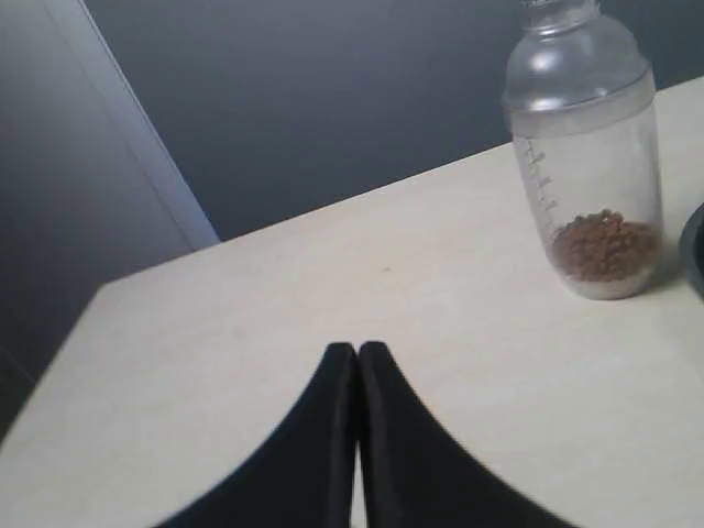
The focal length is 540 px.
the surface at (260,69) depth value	92.2 centimeters
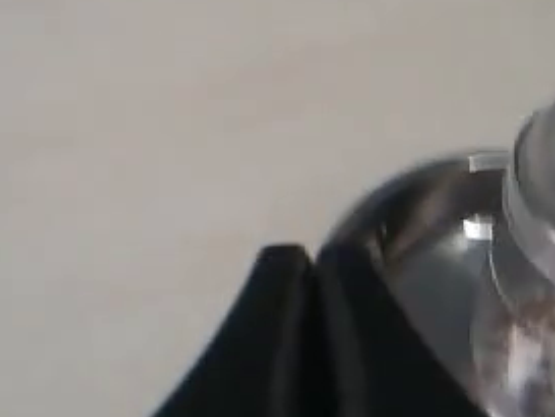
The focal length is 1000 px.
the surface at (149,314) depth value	54.3 centimeters
